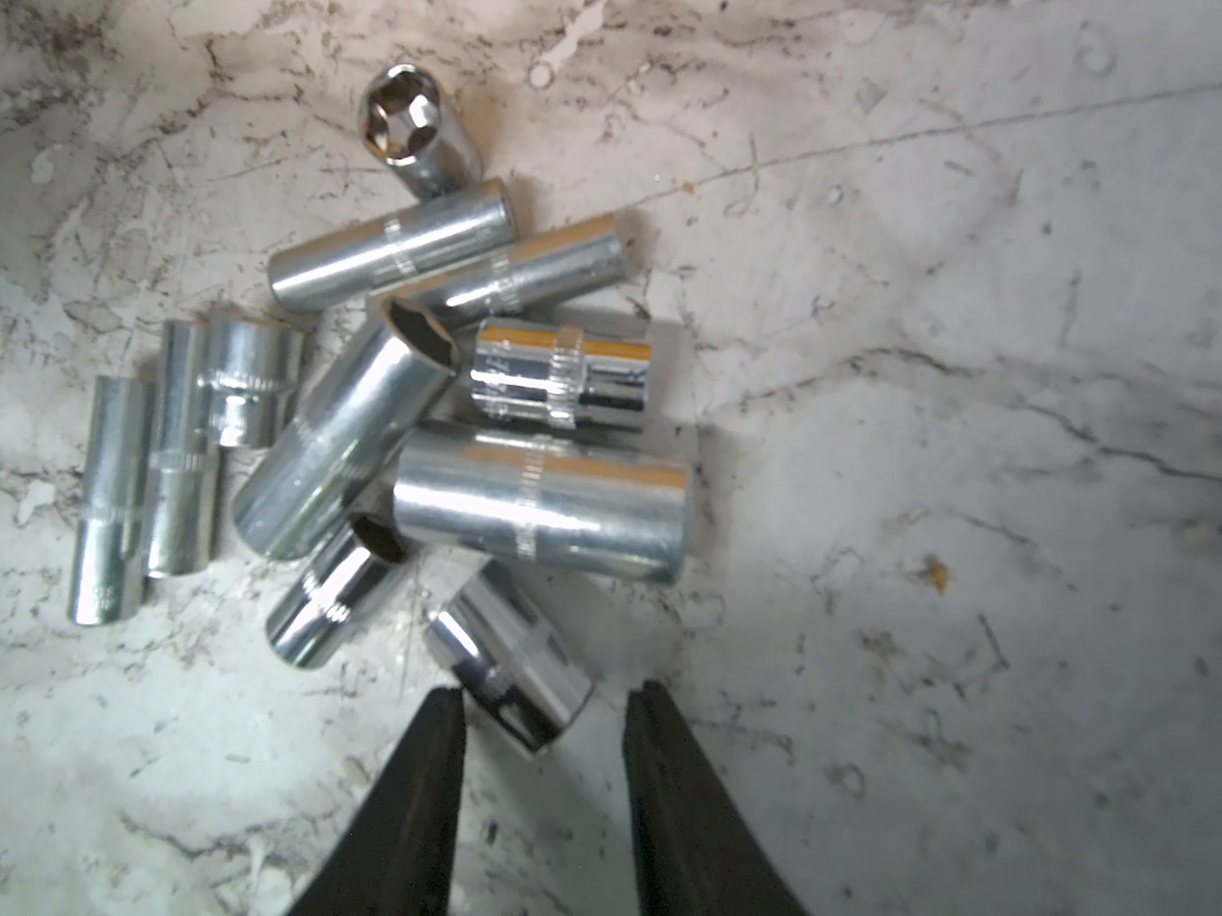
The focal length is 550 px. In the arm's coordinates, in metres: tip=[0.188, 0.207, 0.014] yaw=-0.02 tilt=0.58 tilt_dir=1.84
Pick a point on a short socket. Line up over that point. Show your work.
Short socket: pixel (512, 674)
Going straight down, the gripper lands at: (548, 726)
Error right in the image ≈ -0.006 m
Error up in the image ≈ 0.009 m
Image right, in the arm's axes = (cos(yaw), sin(yaw)) = (cos(-0.02), sin(-0.02)) = (1.000, -0.020)
Image up, in the arm's axes = (-sin(yaw), cos(yaw)) = (0.020, 1.000)
Move = error right · image right + error up · image up = -0.006 · (1.000, -0.020) + 0.009 · (0.020, 1.000) = (-0.006, 0.009) m
New position = tip + move = (0.188, 0.207) + (-0.006, 0.009) = (0.182, 0.216) m
Distance to move = √((-0.006)² + 0.009²) = 0.011 m
Lined up already (within 0.02 m)? 0.011 < 0.02, so yes
